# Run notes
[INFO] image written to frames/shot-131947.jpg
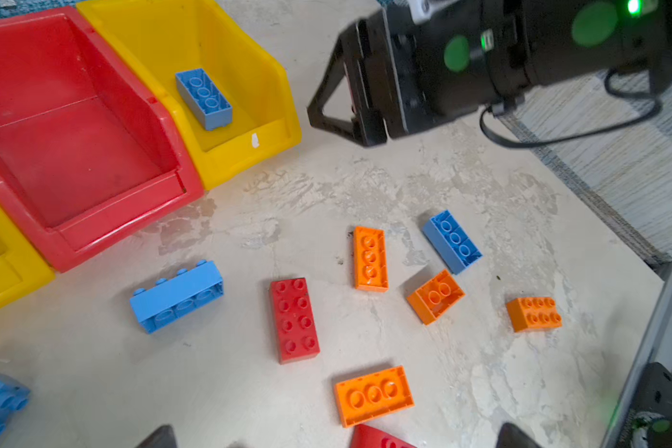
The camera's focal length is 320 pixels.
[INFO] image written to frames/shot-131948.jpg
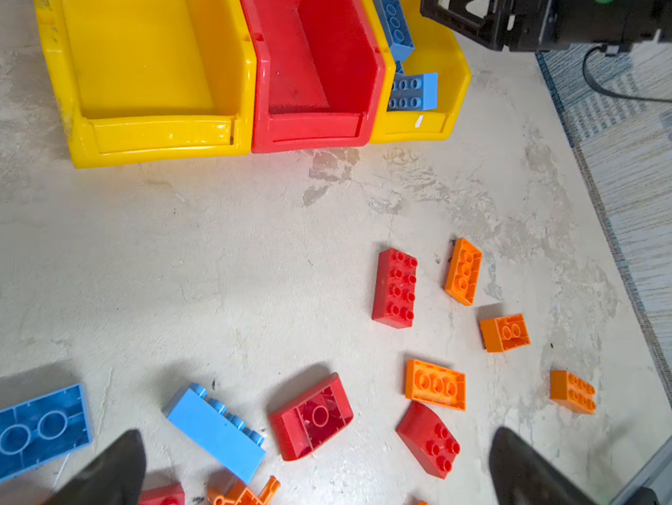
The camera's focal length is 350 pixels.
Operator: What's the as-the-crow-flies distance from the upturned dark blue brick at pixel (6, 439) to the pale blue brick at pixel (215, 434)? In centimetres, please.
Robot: 10.3
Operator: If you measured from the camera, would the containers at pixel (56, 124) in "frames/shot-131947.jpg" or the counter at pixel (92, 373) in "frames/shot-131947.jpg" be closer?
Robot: counter
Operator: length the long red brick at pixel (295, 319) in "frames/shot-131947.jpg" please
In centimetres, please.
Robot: 6.5
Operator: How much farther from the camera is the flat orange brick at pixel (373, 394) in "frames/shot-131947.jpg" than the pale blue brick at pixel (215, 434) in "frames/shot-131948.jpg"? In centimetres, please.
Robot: 6.0
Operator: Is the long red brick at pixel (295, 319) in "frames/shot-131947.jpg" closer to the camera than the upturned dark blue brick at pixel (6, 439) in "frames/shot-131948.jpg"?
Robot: No
